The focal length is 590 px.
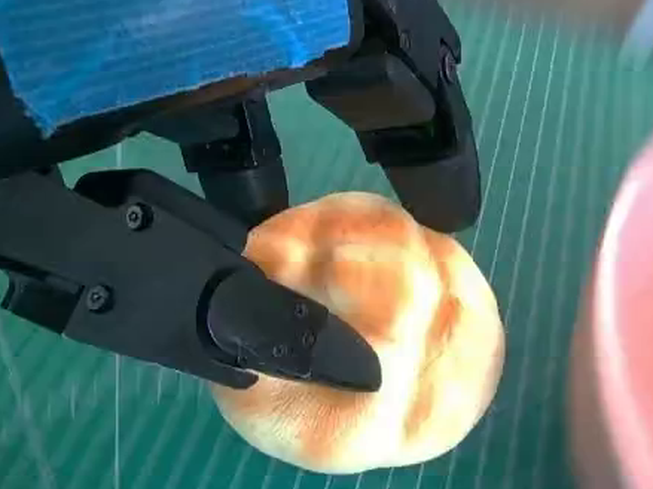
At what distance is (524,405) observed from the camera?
0.737 feet

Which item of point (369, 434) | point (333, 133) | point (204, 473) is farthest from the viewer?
point (333, 133)

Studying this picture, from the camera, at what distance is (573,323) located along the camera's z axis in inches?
9.66

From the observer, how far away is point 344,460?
0.134 m

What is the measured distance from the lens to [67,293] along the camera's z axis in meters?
0.079

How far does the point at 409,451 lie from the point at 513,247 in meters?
0.151

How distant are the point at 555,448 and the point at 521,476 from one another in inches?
0.71

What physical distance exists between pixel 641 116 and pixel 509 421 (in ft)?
0.685

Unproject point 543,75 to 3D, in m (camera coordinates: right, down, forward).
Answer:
(0.131, -0.102, 0.339)

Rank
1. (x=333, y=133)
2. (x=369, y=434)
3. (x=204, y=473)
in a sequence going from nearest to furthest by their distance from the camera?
(x=369, y=434) → (x=204, y=473) → (x=333, y=133)

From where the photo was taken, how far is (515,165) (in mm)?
295

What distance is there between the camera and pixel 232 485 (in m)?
0.204

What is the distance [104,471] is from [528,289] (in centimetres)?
18.1

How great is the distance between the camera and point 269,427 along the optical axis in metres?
0.133

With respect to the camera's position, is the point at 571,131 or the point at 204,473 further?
the point at 571,131

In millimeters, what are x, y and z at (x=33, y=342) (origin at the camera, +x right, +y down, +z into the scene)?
(-110, 37, 228)

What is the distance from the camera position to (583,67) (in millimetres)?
346

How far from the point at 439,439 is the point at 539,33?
0.310 m

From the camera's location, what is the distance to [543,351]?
0.780 feet

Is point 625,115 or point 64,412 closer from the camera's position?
point 64,412

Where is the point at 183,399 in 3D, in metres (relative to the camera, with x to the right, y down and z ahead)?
(-0.052, 0.056, 0.220)

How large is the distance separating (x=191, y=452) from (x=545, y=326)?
0.488ft
